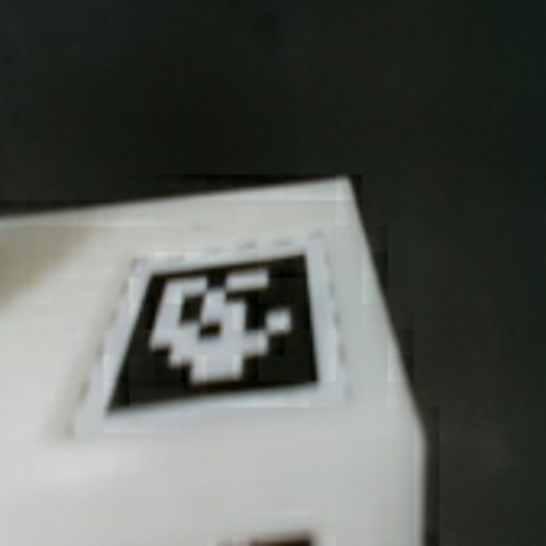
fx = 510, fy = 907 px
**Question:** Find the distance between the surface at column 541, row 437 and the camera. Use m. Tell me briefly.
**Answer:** 0.161 m from the camera.

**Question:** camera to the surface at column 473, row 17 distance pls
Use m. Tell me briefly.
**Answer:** I'd say 0.135 m.

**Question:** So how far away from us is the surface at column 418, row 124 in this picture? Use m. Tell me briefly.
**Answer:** That's 0.140 m.

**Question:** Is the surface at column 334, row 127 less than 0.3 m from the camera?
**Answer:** Yep.

